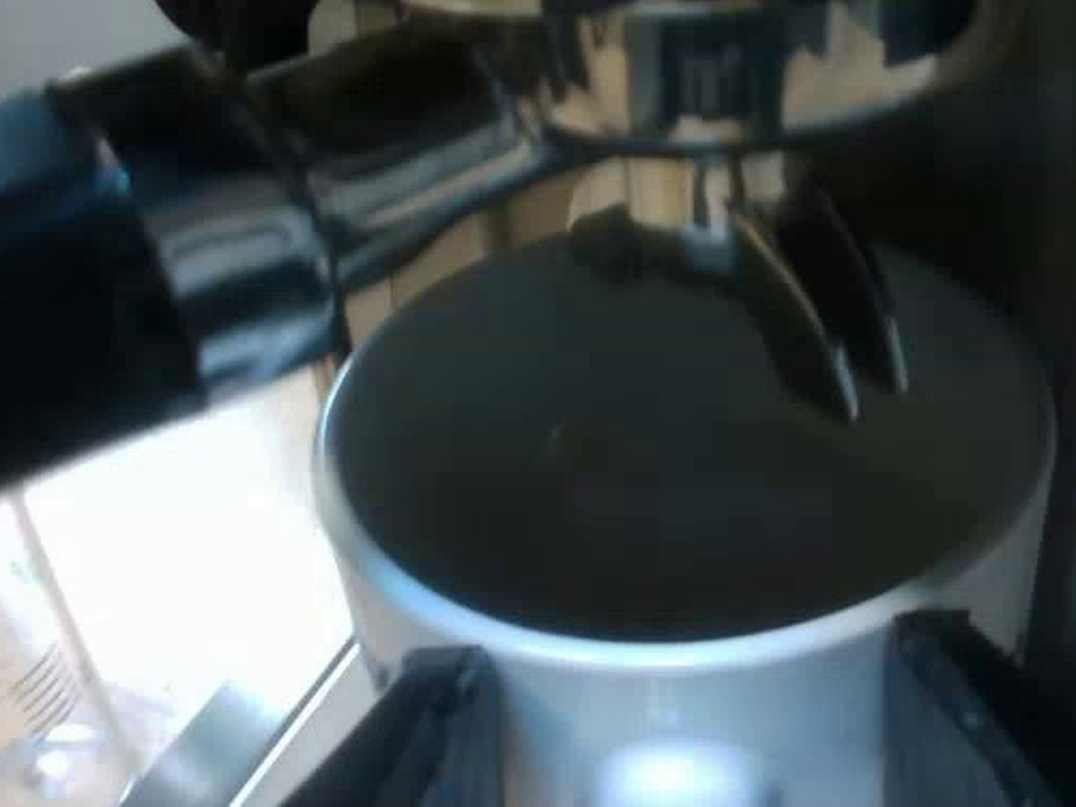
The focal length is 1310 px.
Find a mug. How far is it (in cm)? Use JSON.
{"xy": [709, 702], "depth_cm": 11.3}
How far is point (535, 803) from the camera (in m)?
0.130
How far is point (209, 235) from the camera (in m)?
0.092
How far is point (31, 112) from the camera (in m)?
0.094
